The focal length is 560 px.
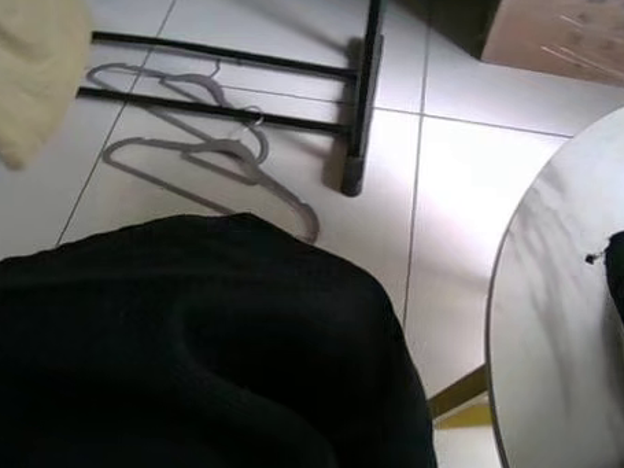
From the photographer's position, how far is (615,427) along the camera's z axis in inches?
12.86

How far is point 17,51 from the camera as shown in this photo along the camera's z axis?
694 millimetres

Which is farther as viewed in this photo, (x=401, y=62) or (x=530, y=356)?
(x=401, y=62)

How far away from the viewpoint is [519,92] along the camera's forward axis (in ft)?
3.358

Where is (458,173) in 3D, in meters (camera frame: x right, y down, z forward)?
(0.250, -0.103, 0.924)

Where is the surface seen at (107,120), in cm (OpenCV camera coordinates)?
(-34.7, -19.4, 95.5)

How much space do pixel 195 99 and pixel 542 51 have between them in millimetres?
646

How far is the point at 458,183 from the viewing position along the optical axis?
91.3 centimetres

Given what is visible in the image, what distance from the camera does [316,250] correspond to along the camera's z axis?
0.116 meters

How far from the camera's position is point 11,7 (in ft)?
2.142

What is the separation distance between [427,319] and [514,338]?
1.497 feet

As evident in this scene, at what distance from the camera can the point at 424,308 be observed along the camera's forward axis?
2.648 ft

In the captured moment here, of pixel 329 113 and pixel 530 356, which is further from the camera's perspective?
pixel 329 113

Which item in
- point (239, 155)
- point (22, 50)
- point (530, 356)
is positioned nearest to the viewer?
point (530, 356)

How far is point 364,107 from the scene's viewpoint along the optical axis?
0.814 metres

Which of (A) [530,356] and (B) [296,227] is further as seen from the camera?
(B) [296,227]

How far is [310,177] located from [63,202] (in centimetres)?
39.0

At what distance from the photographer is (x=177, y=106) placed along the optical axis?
3.141 feet

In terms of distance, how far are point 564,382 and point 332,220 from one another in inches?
22.08

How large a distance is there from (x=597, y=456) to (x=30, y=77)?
30.28 inches

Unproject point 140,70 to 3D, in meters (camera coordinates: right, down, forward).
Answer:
(-0.305, -0.291, 1.000)

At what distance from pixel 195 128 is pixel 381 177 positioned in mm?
328

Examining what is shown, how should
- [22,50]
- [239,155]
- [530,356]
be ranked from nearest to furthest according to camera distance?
[530,356]
[22,50]
[239,155]
